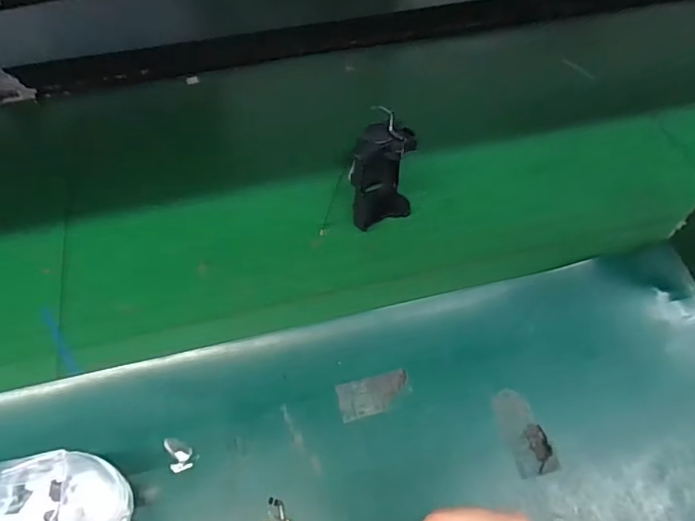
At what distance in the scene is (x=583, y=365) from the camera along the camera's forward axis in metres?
0.300

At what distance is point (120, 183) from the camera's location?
53.7 centimetres

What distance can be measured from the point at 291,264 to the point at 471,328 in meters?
0.130

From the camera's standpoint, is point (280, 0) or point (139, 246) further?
point (280, 0)

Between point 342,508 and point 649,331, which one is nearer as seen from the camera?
point 342,508

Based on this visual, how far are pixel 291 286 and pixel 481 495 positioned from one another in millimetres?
173

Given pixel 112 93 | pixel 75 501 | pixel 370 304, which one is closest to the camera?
pixel 75 501

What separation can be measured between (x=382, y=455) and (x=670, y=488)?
0.156 metres

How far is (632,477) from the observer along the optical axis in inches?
10.58

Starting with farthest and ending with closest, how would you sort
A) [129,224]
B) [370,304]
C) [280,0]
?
[280,0] > [129,224] > [370,304]

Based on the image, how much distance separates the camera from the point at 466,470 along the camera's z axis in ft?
0.889

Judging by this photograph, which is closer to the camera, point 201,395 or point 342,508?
point 342,508

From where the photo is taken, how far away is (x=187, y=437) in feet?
0.915

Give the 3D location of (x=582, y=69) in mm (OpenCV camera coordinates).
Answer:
(255, -208, 536)

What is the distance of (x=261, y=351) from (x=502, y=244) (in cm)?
19.0

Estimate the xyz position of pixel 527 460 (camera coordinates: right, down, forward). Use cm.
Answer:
(10.0, 11.1, 27.4)

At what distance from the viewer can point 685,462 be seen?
0.275m

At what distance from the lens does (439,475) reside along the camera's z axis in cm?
27.0

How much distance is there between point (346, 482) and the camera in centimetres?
26.7

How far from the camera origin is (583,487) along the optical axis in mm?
266

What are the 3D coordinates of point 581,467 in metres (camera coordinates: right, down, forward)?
(0.128, 0.114, 0.270)

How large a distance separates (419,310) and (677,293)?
0.573ft

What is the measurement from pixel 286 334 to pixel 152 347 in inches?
3.51
